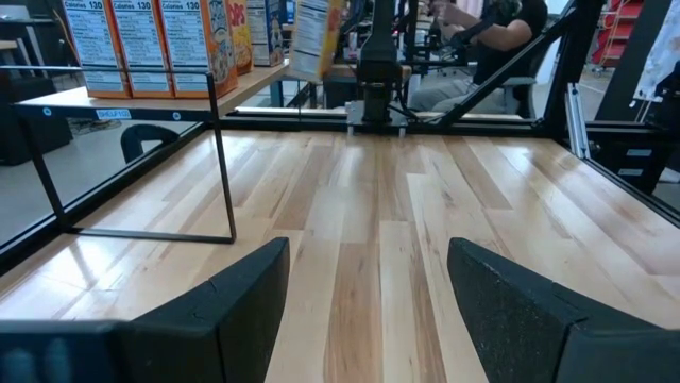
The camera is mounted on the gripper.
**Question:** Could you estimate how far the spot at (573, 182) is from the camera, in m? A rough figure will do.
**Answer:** roughly 0.53 meters

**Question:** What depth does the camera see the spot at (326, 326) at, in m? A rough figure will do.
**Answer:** roughly 0.28 meters

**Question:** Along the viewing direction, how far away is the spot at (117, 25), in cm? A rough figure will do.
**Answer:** roughly 32 centimeters

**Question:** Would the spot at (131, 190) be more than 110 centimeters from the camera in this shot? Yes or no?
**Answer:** no

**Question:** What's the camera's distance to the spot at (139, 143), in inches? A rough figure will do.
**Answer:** roughly 24 inches

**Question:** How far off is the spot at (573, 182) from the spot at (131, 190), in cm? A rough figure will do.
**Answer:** roughly 66 centimeters

